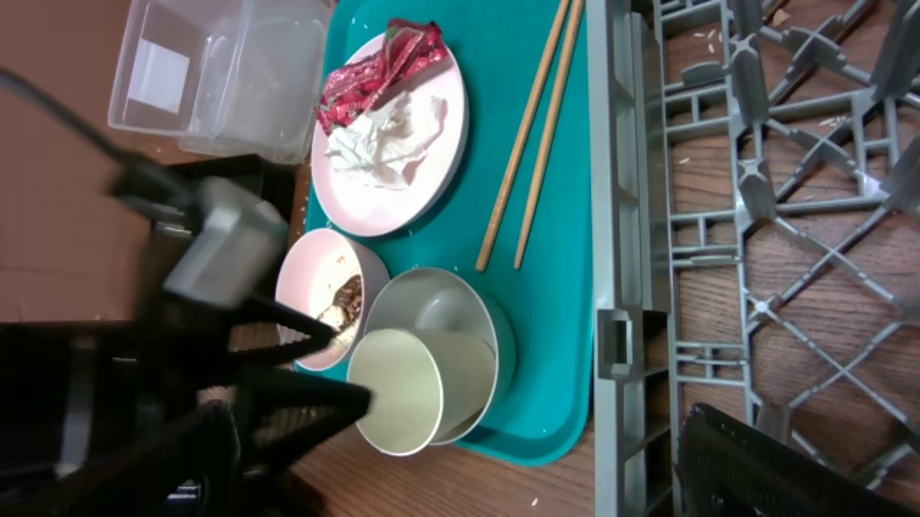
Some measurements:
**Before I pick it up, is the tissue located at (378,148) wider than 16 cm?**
no

